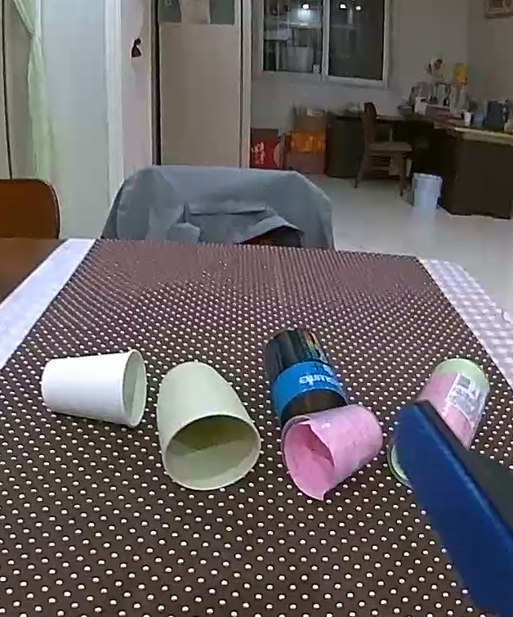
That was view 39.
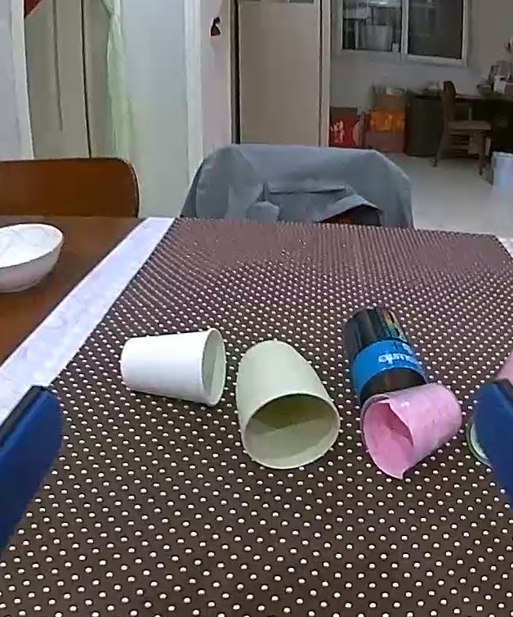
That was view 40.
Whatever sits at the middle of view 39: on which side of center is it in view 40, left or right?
right
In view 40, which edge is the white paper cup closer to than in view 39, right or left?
right
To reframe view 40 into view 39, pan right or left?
right
